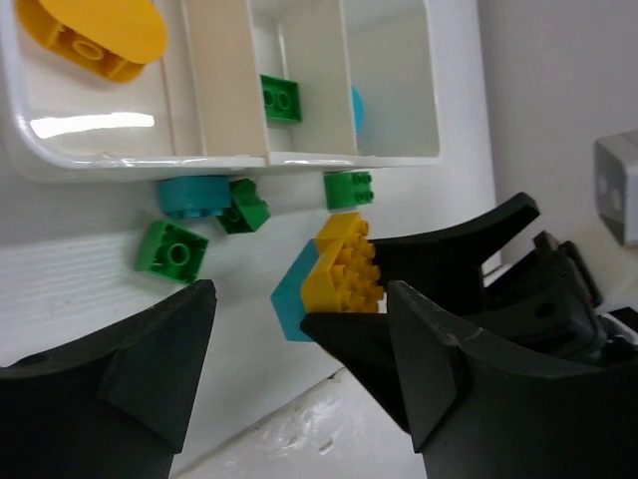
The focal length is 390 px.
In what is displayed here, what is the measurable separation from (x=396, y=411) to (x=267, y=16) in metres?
0.29

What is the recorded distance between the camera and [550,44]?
0.65 metres

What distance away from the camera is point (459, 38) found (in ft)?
2.01

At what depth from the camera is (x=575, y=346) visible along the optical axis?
141 millimetres

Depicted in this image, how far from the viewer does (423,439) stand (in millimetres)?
103

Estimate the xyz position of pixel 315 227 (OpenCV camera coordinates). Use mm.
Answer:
(-5, -16, 349)

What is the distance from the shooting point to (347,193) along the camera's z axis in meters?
0.36

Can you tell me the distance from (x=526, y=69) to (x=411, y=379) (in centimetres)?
74.6

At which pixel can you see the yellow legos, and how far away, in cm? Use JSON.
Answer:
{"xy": [344, 269], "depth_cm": 19.6}

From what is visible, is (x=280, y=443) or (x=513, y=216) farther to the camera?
(x=280, y=443)

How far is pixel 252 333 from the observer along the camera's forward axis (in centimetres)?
29.3

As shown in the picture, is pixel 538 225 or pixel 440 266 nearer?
pixel 440 266

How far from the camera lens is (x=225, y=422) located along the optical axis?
273mm

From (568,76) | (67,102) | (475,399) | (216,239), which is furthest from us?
(568,76)

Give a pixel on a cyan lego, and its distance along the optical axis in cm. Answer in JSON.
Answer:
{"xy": [289, 304], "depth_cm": 20.5}

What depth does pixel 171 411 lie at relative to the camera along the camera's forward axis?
0.11 metres

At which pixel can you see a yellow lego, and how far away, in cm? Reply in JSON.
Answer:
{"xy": [95, 35], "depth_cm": 18.5}

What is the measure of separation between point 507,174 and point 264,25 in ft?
1.92

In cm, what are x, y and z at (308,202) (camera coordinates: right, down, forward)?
(-1.1, -3.8, 34.3)
